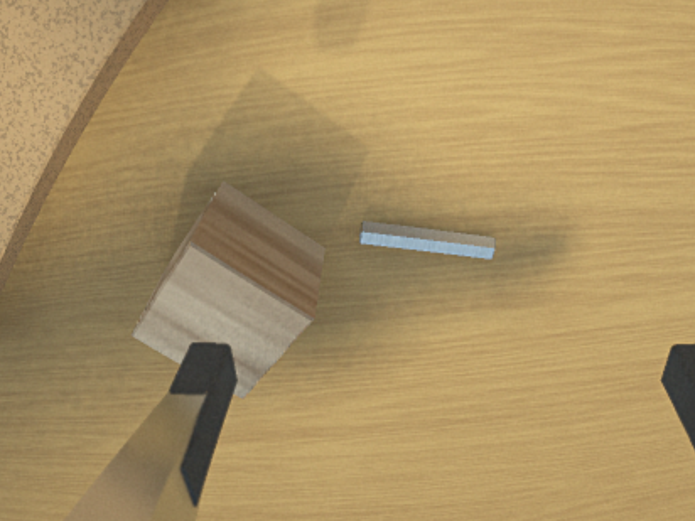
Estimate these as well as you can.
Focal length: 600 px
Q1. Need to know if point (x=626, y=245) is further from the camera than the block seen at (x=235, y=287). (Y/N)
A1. Y

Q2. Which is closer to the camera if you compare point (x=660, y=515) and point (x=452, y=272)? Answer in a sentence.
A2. Point (x=452, y=272) is the nearer one.

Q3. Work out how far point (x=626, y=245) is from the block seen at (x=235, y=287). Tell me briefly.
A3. About 109 mm, straight-line.

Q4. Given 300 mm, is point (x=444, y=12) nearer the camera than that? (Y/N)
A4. Y

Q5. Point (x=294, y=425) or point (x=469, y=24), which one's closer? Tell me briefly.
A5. Looks like point (x=469, y=24).

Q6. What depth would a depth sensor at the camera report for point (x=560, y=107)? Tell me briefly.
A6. Roughly 141 mm from the viewpoint.

